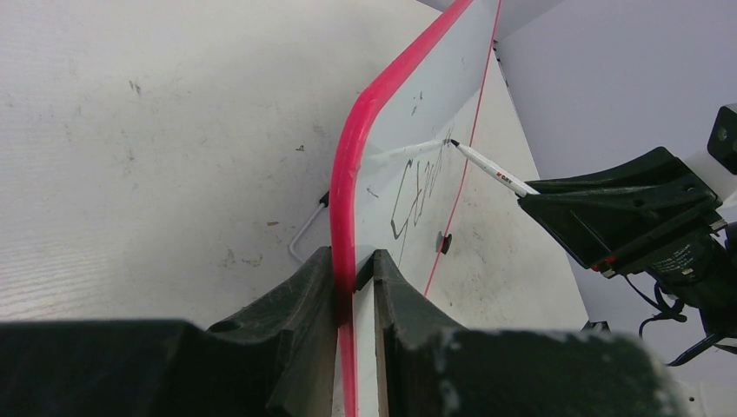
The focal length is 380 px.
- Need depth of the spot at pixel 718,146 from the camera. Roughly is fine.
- The camera is 0.28 m from the spot at pixel 718,146.
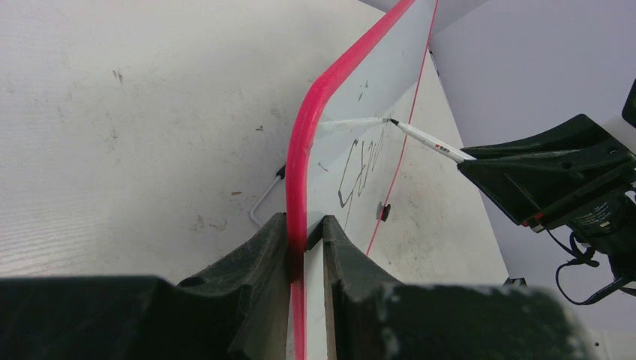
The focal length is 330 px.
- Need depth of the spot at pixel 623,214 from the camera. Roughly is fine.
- The camera is 0.30 m from the spot at pixel 623,214.
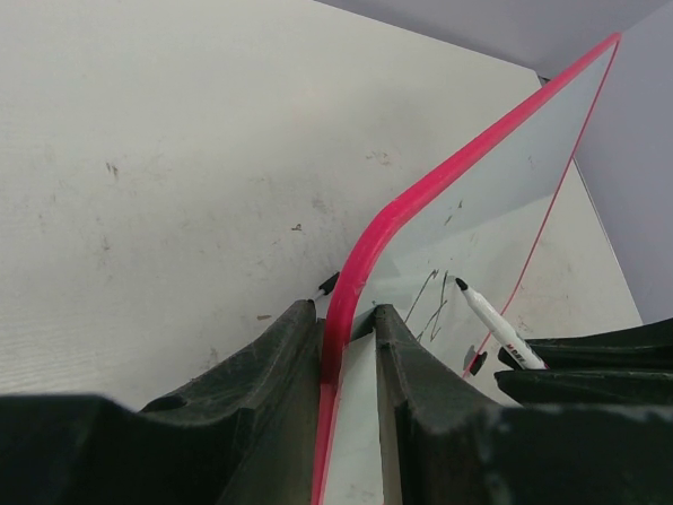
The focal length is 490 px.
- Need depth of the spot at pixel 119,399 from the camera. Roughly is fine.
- The camera is 0.31 m from the spot at pixel 119,399.
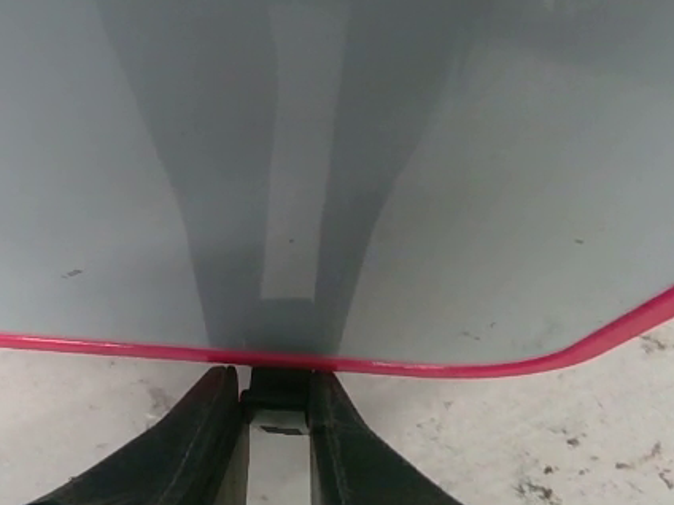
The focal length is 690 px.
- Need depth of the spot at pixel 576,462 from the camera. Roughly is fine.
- The camera is 0.18 m from the spot at pixel 576,462.
